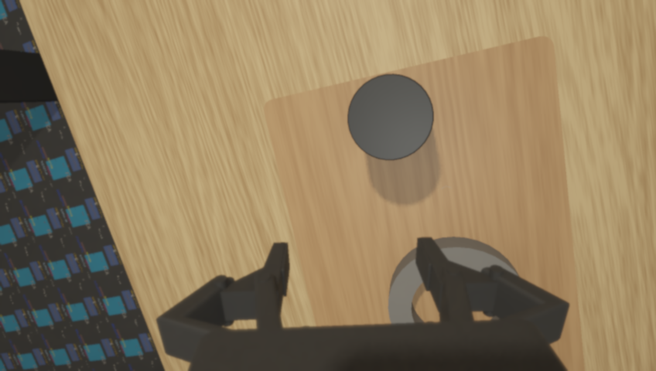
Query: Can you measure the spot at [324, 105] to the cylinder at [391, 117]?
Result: 0.090 m.
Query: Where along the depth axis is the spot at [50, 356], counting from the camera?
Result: 1.794 m.
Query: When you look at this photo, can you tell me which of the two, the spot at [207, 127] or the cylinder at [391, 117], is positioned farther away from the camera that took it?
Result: The spot at [207, 127].
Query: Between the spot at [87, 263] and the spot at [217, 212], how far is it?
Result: 1.568 m.
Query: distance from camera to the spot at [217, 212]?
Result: 0.378 m.
